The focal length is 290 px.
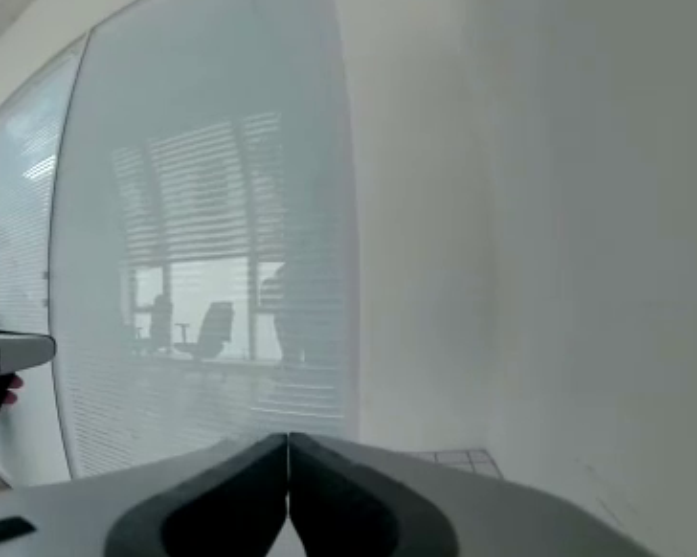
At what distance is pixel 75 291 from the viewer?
672mm

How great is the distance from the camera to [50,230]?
0.69 meters

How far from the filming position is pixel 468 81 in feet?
1.92

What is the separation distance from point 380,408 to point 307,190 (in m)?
0.50

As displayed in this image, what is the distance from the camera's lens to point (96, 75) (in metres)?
0.72

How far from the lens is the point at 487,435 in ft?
1.75

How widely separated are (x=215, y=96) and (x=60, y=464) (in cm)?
145.1

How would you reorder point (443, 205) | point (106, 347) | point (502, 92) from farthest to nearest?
point (106, 347)
point (443, 205)
point (502, 92)

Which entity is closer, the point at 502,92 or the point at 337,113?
the point at 502,92

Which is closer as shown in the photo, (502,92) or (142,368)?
(502,92)

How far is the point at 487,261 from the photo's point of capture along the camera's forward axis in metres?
0.57

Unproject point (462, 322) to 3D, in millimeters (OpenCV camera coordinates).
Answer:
(228, 85, 567)

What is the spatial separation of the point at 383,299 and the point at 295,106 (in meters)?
0.50

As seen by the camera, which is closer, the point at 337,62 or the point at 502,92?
the point at 502,92

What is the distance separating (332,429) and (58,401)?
3.337ft

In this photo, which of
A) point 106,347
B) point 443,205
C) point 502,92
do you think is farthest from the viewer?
point 106,347

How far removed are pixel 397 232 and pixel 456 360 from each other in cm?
28.3

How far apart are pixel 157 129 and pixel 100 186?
0.887 feet

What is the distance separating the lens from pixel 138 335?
646mm

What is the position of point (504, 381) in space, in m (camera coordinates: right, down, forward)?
(0.290, 0.183, 0.493)

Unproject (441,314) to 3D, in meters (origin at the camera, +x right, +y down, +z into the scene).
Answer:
(0.186, 0.071, 0.572)

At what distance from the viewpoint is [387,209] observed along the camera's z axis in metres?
0.59

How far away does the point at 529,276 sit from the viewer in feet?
1.42
